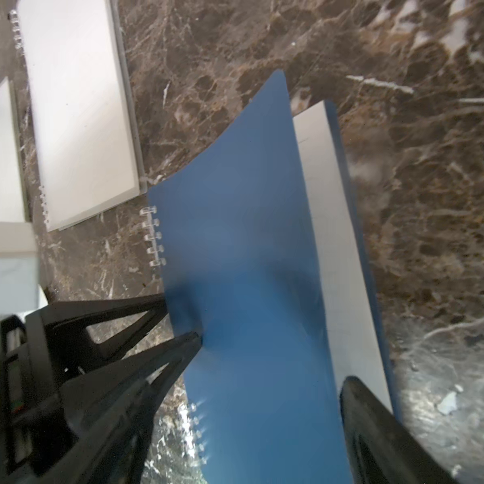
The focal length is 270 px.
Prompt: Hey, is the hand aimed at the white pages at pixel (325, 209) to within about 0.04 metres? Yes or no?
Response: no

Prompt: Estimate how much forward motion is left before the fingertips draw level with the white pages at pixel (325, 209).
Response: 7 centimetres

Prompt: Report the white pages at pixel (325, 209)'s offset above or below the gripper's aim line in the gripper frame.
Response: up 4 centimetres

